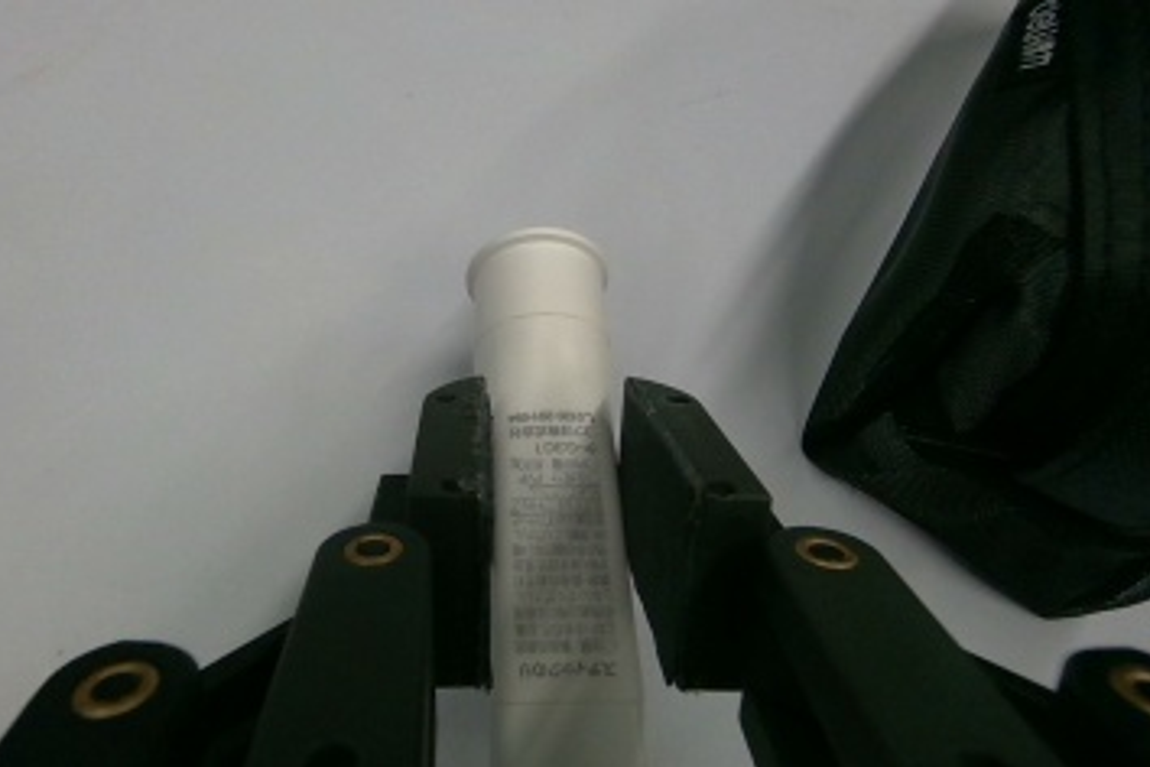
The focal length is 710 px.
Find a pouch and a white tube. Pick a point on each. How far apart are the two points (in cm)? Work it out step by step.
Pouch: pixel (998, 411), depth: about 10.3 cm
White tube: pixel (566, 674), depth: about 8.4 cm
Gap in the image plane: about 7.3 cm
Depth gap = 10.3 - 8.4 = 1.9 cm
Total distance = sqrt(gap in the image plane^2 + depth gap^2) = sqrt(7.3^2 + 1.9^2) = 7.5 cm
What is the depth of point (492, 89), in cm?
20.1
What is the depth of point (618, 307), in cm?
16.3
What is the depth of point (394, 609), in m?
0.06
